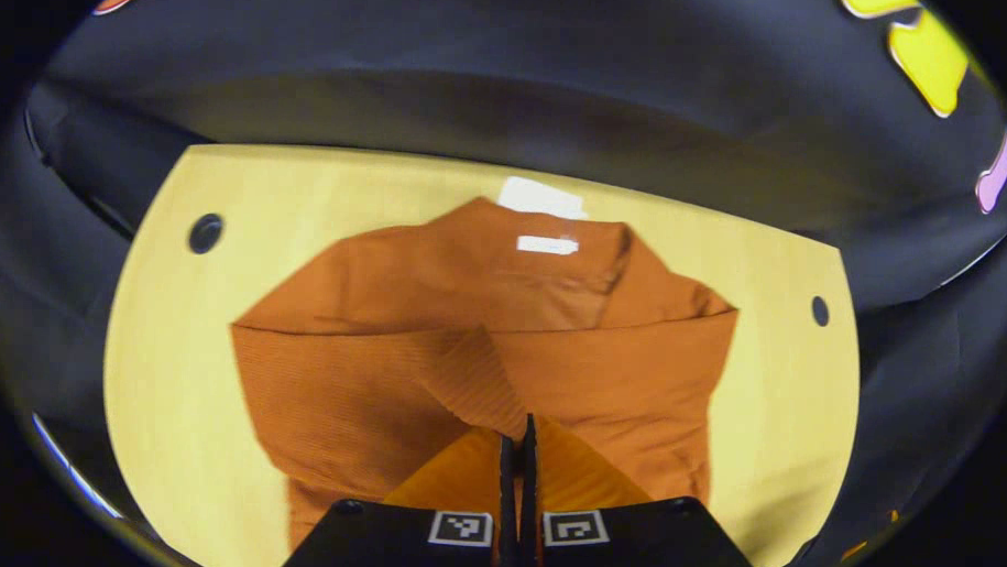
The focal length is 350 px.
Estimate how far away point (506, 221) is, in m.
0.343
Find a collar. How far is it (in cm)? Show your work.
Position in the image: (547, 249)
Endpoints: (428, 221), (627, 260)
Span in pixels = sqrt((627 - 428)^2 + (260 - 221)^2) = 203 px
Real span ≈ 20.7 cm
Depth = focal length * real span / span in pixels = 350 * 20.7 / 203 = 35.7 cm
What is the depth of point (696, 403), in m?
0.315
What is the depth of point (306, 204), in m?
0.315
